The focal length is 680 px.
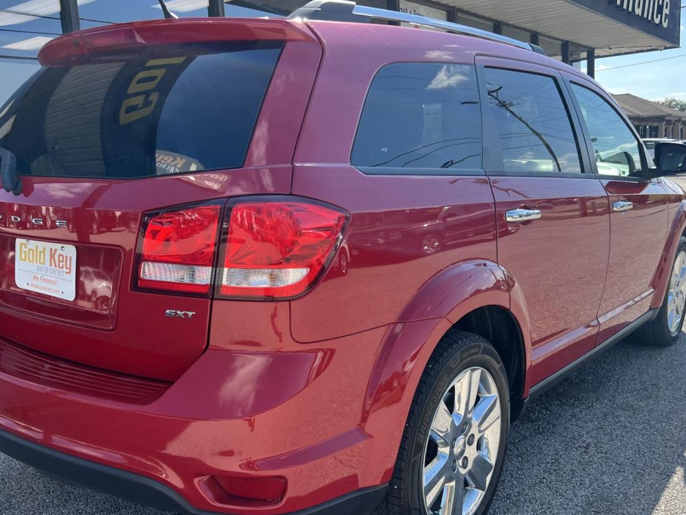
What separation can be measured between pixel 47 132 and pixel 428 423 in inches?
59.8

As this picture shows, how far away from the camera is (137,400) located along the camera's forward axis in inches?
70.2

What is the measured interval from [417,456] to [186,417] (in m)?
0.76

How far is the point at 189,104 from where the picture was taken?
1935 mm

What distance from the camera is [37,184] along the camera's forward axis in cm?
205

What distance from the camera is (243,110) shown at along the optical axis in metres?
1.89

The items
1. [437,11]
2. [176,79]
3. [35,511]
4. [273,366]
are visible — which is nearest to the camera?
[273,366]

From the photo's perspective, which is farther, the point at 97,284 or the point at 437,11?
the point at 437,11

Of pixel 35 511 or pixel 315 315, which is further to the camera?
pixel 35 511

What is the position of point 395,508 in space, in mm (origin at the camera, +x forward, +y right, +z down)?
(2076, 163, 775)

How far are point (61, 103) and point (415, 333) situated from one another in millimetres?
1357

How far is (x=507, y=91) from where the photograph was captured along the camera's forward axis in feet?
9.42

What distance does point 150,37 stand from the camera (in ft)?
6.82

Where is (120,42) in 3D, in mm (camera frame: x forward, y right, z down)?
(2139, -690, -663)

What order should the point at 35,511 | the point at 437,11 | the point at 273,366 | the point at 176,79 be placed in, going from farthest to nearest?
the point at 437,11 → the point at 35,511 → the point at 176,79 → the point at 273,366

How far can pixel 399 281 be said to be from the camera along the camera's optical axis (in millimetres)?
1996

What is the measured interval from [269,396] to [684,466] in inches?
87.9

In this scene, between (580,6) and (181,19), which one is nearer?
(181,19)

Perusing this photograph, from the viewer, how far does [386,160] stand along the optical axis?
2.10m

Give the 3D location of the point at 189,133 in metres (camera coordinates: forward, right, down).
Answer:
(1.88, -0.42, -0.34)

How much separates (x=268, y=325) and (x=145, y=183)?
52 centimetres

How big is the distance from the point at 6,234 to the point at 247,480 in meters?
1.11

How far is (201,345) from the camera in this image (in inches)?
68.9
